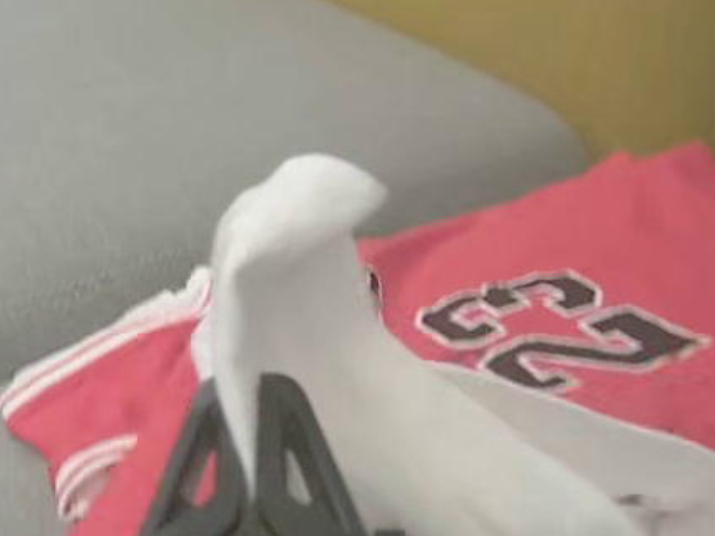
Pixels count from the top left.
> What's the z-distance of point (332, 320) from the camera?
About 11.7 cm
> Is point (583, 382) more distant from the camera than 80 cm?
Nope
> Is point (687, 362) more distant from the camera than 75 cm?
Nope
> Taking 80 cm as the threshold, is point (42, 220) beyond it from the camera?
Nope
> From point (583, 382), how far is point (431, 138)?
About 32.9 cm
